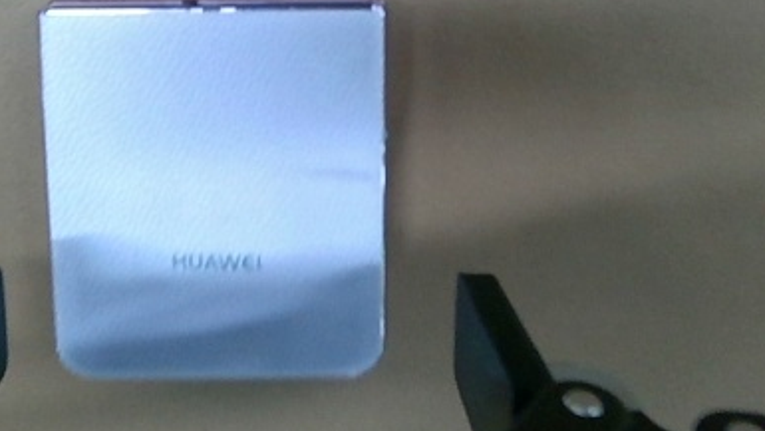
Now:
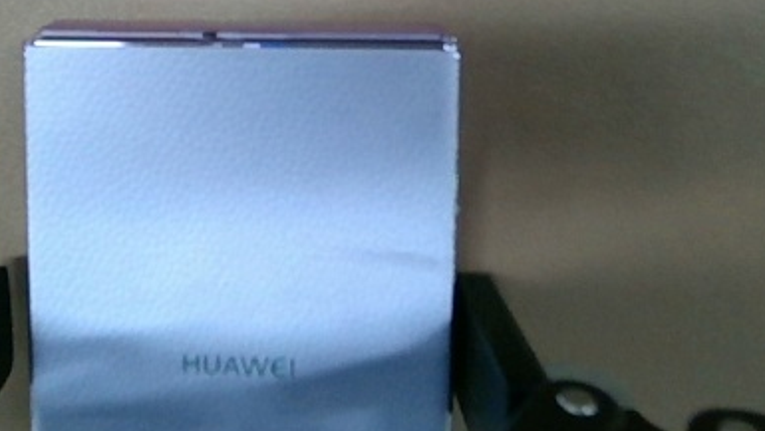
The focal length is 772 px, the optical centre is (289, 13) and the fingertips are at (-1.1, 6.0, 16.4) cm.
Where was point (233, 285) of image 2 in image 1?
[210, 199]
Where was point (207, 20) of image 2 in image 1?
out of view
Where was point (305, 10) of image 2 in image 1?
out of view
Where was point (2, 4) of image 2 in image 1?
out of view
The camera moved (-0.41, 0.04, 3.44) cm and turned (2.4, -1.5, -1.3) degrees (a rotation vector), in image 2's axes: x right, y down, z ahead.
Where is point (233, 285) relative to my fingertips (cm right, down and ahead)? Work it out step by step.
In image 1: (210, 199)
Lens distortion: small
With the camera's turn undone = (210, 199) rotated by (-2.4, 1.5, 1.3) degrees = (225, 231)
Disparity in y = 231 - 285 = -54 px
Pixels from centre = 231 - 13 = 218 px
Depth = (focal length * move down - pixels from centre * move ahead) / disparity = (772 * 0.04 - 218 * 3.44) / (-54) = (30.88 - 749.92) / (-54) = -719.04 / (-54) = 13.3 cm
Right of the camera = (x - centre x) * depth / focal length = (233 - 289) * 13.3 / 772 = -1.0 cm
Down from the camera = (y - centre y) * depth / focal length = (285 - 13) * 13.3 / 772 = 4.7 cm
Offset = (right, down, depth) - fingertips = (-1.0, 4.7, 13.3) - (-1.1, 6.0, 16.4) = (0.1, -1.3, -3.1) cm
Between the fingers? maybe
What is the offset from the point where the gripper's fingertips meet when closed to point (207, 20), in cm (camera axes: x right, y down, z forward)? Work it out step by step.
In image 1: out of view, so can't triangulate
Estimated depth: about 14.7 cm
Right of the camera = (x - centre x) * depth / focal length = (207 - 289) * 14.7 / 772 = -1.6 cm
Down from the camera = (y - centre y) * depth / focal length = (20 - 13) * 14.7 / 772 = 0.1 cm
Offset = (right, down, depth) - fingertips = (-1.6, 0.1, 14.7) - (-1.1, 6.0, 16.4) = (-0.5, -5.9, -1.7) cm
Between the fingers? no
